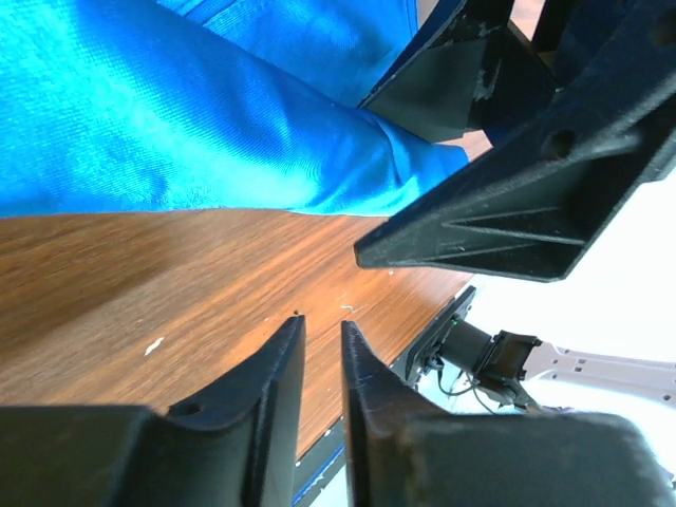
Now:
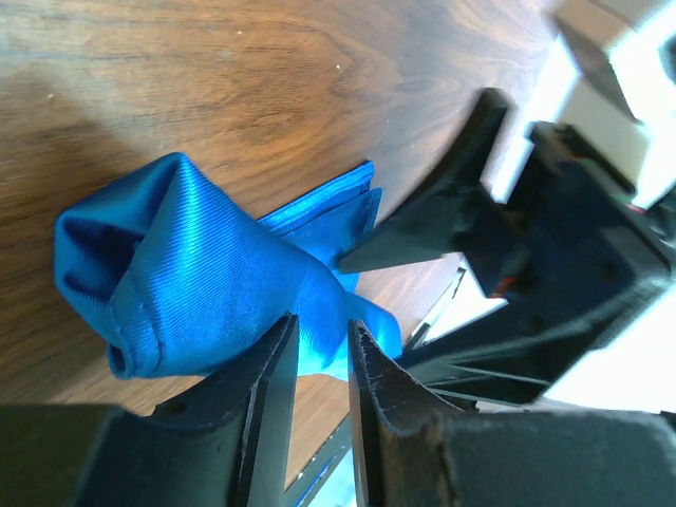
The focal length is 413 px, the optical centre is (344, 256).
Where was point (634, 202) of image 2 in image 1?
out of view
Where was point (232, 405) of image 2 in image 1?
on the gripper
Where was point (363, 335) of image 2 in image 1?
on the gripper
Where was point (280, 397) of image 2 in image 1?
on the gripper
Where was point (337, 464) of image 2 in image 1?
hidden
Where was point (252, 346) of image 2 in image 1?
on the gripper
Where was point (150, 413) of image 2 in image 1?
on the gripper
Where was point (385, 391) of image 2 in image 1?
on the gripper
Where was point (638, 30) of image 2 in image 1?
out of view
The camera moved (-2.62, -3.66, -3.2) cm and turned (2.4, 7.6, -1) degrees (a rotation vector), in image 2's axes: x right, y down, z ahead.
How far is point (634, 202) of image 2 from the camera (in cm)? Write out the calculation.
Match in image 1: out of view, so can't triangulate
Estimated depth: about 15.3 cm
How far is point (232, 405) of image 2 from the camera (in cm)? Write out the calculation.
Match in image 1: it moves with the camera, so can't triangulate
Estimated depth: about 7.3 cm
